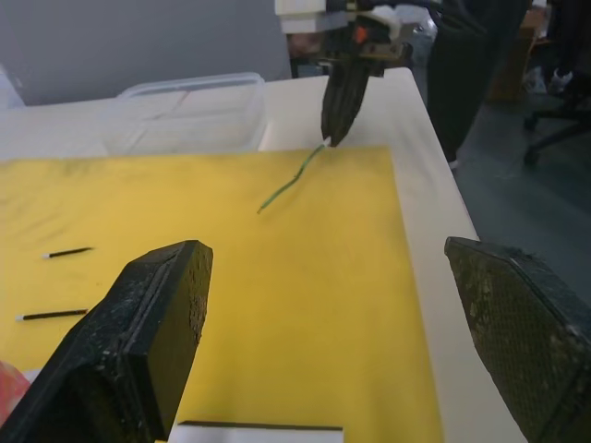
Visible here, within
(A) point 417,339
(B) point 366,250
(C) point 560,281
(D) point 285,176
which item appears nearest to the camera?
(C) point 560,281

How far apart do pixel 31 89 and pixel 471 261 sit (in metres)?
0.893

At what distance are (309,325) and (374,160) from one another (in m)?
0.200

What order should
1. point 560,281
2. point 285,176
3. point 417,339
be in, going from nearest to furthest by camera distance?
1. point 560,281
2. point 417,339
3. point 285,176

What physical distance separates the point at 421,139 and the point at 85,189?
14.39 inches

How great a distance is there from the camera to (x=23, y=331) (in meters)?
0.248

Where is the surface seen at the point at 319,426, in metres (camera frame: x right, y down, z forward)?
(0.013, 0.096, 0.165)

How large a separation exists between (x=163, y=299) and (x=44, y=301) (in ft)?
0.860

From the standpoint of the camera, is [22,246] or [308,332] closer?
[308,332]

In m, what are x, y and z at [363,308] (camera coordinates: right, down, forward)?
(0.045, 0.057, 0.228)

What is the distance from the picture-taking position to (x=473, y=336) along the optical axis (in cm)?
8.5

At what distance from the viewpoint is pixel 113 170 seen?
417mm

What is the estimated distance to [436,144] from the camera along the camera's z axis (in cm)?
38.1

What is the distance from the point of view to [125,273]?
72 mm

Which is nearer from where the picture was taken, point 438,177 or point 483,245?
point 483,245

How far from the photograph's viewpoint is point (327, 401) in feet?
0.606

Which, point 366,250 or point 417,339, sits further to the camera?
point 366,250

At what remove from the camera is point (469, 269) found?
0.087 metres

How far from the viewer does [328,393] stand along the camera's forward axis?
18.8 cm

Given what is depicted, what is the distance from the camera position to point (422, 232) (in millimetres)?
284

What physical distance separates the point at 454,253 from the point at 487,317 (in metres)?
0.019

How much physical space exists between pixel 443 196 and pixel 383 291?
0.412 ft

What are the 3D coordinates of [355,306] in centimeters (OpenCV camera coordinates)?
(4.1, 5.7, 23.0)
